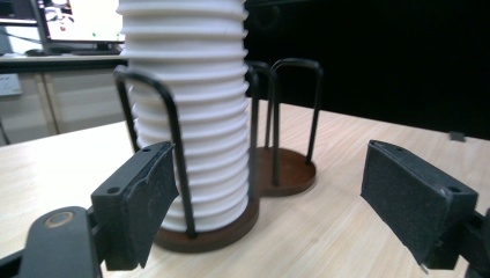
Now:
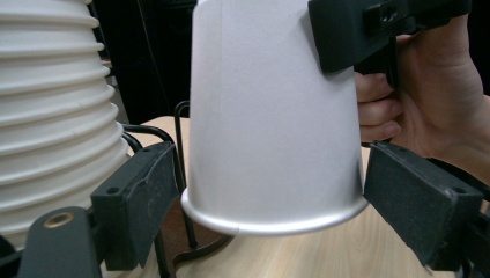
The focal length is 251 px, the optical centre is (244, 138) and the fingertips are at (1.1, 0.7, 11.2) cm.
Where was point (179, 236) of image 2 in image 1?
[264, 175]
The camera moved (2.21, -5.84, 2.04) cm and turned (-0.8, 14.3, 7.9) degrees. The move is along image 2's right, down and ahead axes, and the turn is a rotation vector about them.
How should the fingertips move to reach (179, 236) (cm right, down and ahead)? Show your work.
Same point in image 1: (264, 175)
Lens distortion: small
Without the rotation = (264, 175) rotated by (0.8, -14.3, -7.9) degrees = (206, 173)
Disparity in y = 173 - 236 = -63 px
Pixels from centre = 173 - 138 = 35 px
Depth = (focal length * move down - pixels from centre * move ahead) / disparity = (251 * (-5.84) - 35 * 2.04) / (-63) = (-1465.84 - 71.4) / (-63) = -1537.24 / (-63) = 24.4 cm
Right of the camera = (x - centre x) * depth / focal length = (179 - 244) * 24.4 / 251 = -6.3 cm
Down from the camera = (y - centre y) * depth / focal length = (236 - 138) * 24.4 / 251 = 9.5 cm
From the fingertips = (right, down, depth) - fingertips = (-6.3, 9.5, 24.4) - (1.1, 0.7, 11.2) = (-7.4, 8.8, 13.2) cm
Is that point where the fingertips would close? no
